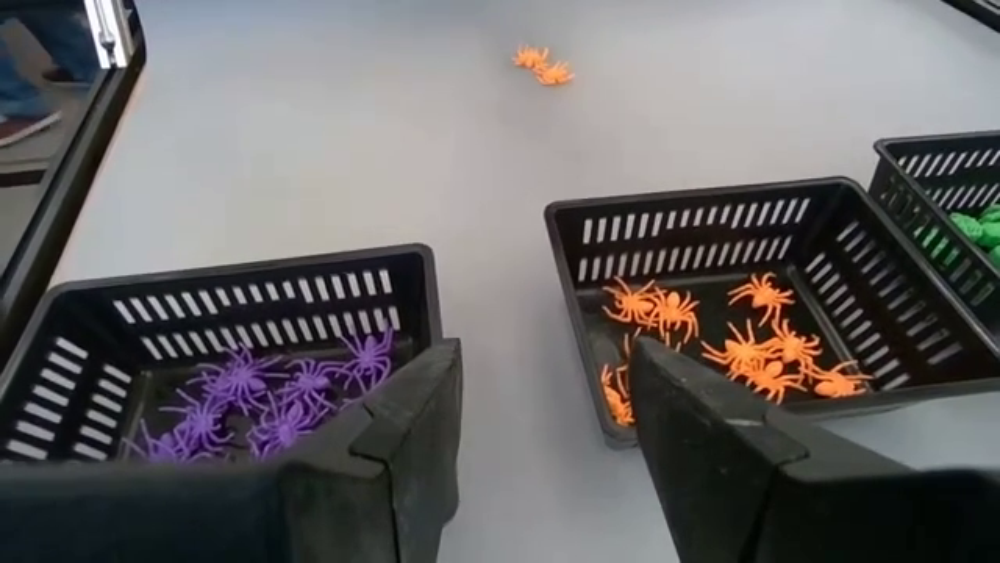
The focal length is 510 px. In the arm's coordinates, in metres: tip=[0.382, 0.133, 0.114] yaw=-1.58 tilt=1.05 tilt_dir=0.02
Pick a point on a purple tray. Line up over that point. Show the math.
Purple tray: pixel (235, 376)
Spot straight below the gripper: (537, 522)
Error right in the picture ≈ -0.137 m
Error up in the picture ≈ 0.058 m
Picture right, in the arm's axes = (cos(yaw), sin(yaw)) = (cos(-1.58), sin(-1.58)) = (-0.009, -1.000)
Picture up, in the arm's axes = (-sin(yaw), cos(yaw)) = (1.000, -0.009)
Move = error right * picture right + error up * picture up = -0.137 * (-0.009, -1.000) + 0.058 * (1.000, -0.009) = (0.059, 0.136) m
New position = tip + move = (0.382, 0.133) + (0.059, 0.136) = (0.441, 0.269) m
Distance to move = sqrt(0.059^2 + 0.136^2) = 0.148 m
Already lined up (within 0.02 m)? 0.148 >= 0.02, so no
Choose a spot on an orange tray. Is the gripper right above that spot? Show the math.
Orange tray: pixel (735, 327)
Spot straight below the gripper: (537, 522)
Error right in the picture ≈ 0.102 m
Error up in the picture ≈ 0.089 m
Picture right, in the arm's axes = (cos(yaw), sin(yaw)) = (cos(-1.58), sin(-1.58)) = (-0.009, -1.000)
Picture up, in the arm's axes = (-sin(yaw), cos(yaw)) = (1.000, -0.009)
Move = error right * picture right + error up * picture up = 0.102 * (-0.009, -1.000) + 0.089 * (1.000, -0.009) = (0.088, -0.103) m
New position = tip + move = (0.382, 0.133) + (0.088, -0.103) = (0.470, 0.030) m
Distance to move = sqrt(0.088^2 + (-0.103)^2) = 0.135 m
Lined up (within 0.02 m)? 0.135 >= 0.02, so no
